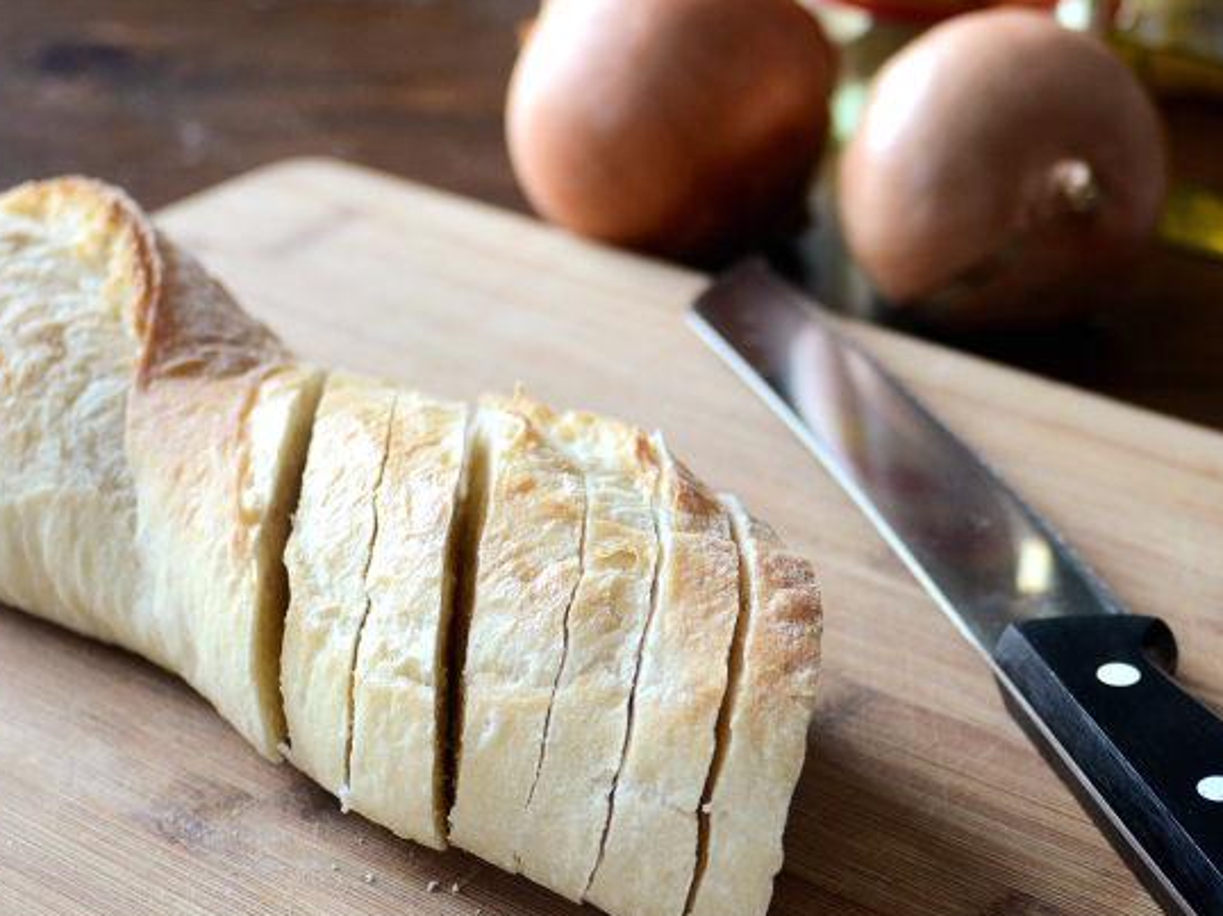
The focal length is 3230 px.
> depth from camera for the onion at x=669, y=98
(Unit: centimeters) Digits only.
78.9
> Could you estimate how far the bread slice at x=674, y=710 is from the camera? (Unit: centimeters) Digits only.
58.5
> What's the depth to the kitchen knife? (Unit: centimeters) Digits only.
61.4
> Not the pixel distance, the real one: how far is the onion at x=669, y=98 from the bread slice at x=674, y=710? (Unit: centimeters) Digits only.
24.4
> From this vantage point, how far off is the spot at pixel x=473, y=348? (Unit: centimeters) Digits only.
76.9
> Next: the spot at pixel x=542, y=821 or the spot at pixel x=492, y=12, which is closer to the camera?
spot at pixel x=542, y=821
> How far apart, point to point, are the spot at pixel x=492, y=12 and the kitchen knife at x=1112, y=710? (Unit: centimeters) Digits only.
45.9
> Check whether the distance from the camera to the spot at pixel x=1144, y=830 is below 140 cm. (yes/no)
yes
